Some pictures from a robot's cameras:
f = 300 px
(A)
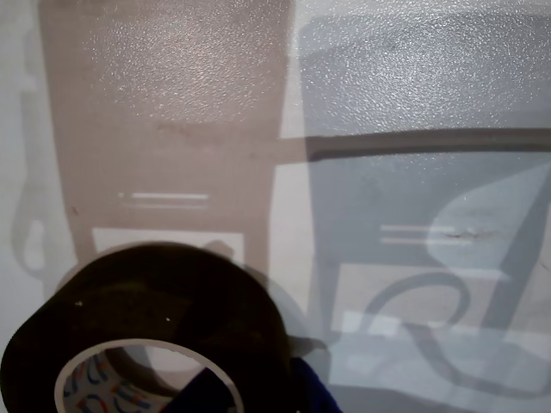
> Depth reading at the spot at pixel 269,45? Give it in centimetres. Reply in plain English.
Depth: 6.2 centimeters.
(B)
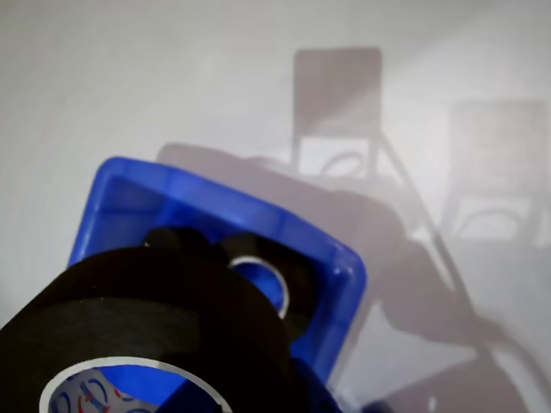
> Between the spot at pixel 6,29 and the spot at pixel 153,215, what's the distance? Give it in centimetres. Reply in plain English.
Roughly 17.8 centimeters.
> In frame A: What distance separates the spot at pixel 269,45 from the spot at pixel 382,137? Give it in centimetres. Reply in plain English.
It's about 3.1 centimeters.
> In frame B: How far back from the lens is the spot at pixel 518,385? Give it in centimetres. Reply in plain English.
Roughly 13.9 centimeters from the viewpoint.
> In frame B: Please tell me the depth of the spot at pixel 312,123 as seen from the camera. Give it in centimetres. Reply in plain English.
Around 15.4 centimeters.
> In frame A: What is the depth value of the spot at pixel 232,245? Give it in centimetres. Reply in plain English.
Depth: 8.2 centimeters.
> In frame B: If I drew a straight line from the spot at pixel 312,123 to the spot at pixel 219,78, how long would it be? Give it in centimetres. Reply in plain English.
Looks like 5.7 centimeters.
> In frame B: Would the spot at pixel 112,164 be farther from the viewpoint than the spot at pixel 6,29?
No
